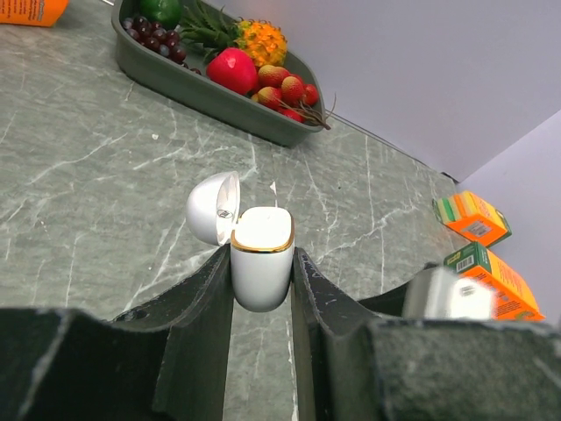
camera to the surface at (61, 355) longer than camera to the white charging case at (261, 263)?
no

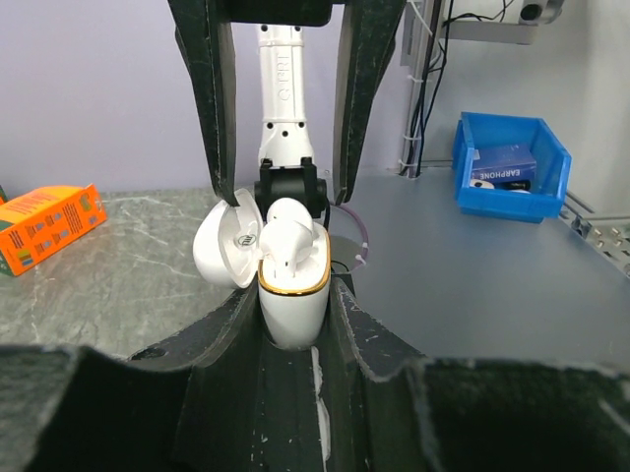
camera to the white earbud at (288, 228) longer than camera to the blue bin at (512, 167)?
no

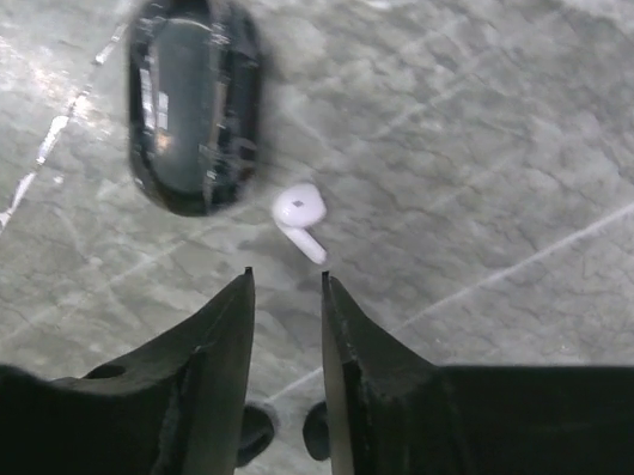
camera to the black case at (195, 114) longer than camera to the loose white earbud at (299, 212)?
no

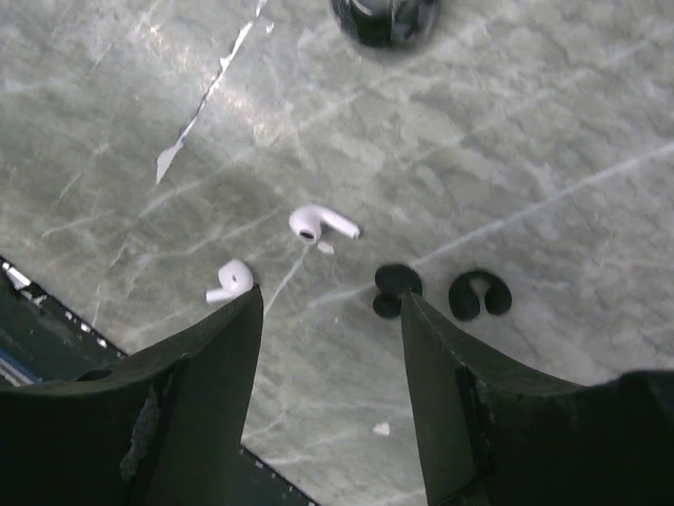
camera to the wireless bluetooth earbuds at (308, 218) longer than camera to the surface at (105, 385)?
yes

